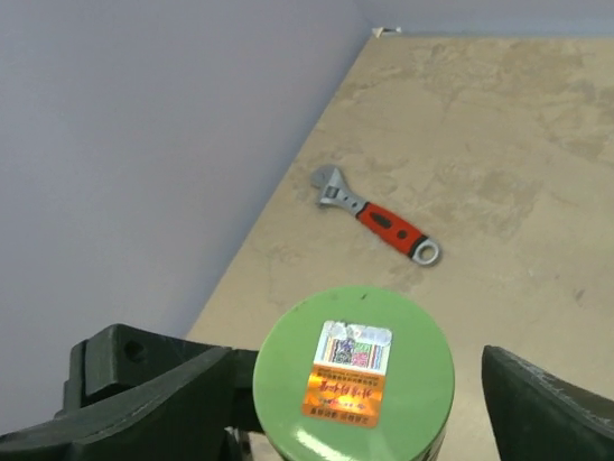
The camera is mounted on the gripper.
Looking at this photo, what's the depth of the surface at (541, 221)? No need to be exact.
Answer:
That's 0.50m.
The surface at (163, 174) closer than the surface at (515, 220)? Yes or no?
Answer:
No
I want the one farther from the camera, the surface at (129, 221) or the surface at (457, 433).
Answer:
My answer is the surface at (129, 221).
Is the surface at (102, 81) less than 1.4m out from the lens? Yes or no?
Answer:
Yes
